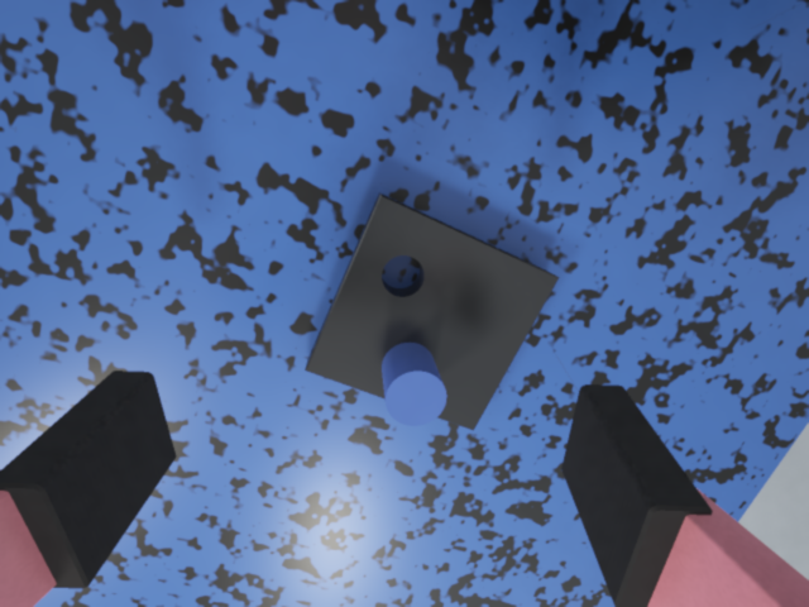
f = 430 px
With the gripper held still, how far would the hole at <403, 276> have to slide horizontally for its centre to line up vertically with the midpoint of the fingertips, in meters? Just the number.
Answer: 0.03
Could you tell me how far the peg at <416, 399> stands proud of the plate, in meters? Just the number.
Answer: 0.02
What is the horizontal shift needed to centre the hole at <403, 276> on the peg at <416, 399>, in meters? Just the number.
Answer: 0.03
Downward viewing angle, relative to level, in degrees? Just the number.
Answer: 72
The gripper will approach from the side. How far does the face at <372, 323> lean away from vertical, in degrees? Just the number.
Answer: 90
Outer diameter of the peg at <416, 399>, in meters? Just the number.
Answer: 0.02
